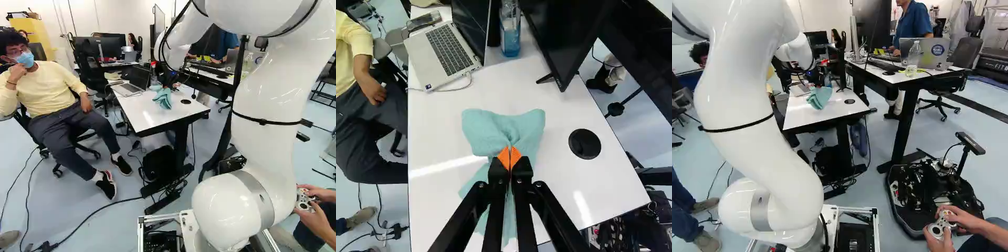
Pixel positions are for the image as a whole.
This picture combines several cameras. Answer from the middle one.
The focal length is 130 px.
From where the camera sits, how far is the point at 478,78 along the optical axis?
44.8cm

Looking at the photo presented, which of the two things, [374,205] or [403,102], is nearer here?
[403,102]

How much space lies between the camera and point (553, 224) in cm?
9.4

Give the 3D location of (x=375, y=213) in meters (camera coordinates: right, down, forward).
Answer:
(-1.123, 0.697, 1.000)

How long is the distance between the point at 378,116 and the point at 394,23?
7.576 ft

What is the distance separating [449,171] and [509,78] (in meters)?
0.35

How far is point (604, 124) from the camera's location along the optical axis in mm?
377

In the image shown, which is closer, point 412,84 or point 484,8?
point 484,8

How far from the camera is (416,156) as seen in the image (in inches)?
13.94

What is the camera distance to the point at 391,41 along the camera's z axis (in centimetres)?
115.5

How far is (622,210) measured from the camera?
0.30 meters

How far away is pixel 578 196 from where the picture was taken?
31.4 cm

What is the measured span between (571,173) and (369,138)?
998mm

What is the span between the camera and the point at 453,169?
341 millimetres

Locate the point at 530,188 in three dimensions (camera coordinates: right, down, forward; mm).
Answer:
(21, 57, 123)

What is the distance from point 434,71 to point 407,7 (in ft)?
4.83

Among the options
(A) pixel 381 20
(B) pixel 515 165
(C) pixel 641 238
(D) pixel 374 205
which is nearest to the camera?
(B) pixel 515 165
